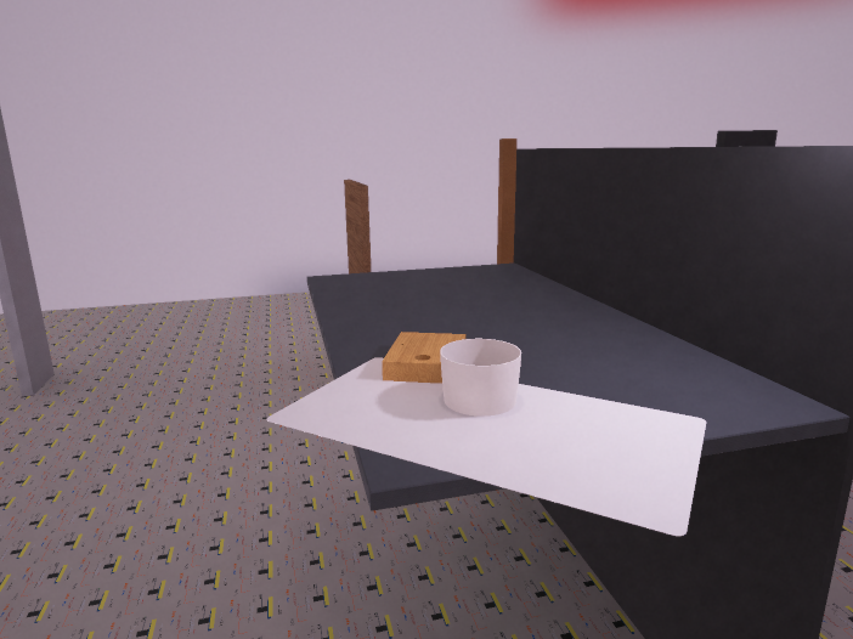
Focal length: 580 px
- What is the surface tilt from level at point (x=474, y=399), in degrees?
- 85 degrees
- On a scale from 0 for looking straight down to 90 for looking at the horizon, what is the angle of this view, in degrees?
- 73 degrees
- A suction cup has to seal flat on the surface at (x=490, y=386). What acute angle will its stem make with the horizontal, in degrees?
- 4 degrees
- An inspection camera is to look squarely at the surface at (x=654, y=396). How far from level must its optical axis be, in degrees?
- 90 degrees
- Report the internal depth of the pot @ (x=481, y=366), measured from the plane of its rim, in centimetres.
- 8 cm
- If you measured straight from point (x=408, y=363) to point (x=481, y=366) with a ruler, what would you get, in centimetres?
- 20 cm
